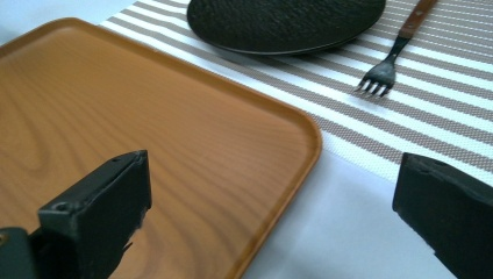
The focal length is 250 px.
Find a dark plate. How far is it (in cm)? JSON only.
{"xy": [249, 26], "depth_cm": 27.4}
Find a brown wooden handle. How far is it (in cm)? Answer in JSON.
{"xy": [415, 24], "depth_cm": 23.7}
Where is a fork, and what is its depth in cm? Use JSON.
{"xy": [377, 83], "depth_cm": 21.0}
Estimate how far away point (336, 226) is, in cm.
14.7
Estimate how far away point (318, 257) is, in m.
0.14
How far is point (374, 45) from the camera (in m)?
0.24
